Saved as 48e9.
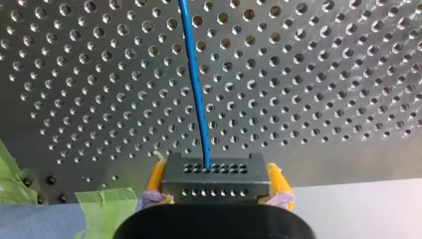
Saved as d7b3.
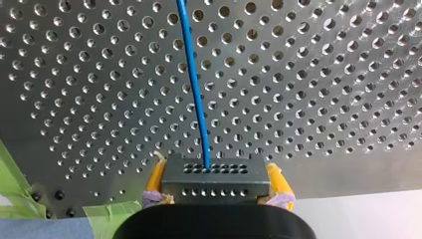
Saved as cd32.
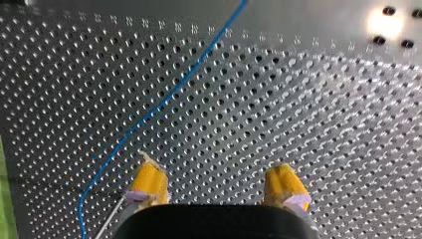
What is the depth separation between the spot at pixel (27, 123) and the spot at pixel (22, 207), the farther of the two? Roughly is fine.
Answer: The depth gap between the spot at pixel (27, 123) and the farther spot at pixel (22, 207) is 0.08 m.
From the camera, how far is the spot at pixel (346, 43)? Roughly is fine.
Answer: The spot at pixel (346, 43) is at a depth of 0.34 m.
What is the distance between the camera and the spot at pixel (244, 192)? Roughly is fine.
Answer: The distance from the camera to the spot at pixel (244, 192) comes out to 0.44 m.
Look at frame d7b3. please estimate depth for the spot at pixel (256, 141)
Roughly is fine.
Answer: The camera sees the spot at pixel (256, 141) at a depth of 0.30 m.
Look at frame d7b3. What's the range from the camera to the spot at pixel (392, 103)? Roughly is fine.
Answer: The estimated depth of the spot at pixel (392, 103) from the camera is 0.28 m.
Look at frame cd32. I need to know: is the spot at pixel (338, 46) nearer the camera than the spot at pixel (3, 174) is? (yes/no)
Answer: Yes.
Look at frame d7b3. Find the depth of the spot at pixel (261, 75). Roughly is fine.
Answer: Along the camera's viewing axis, the spot at pixel (261, 75) is 0.26 m out.
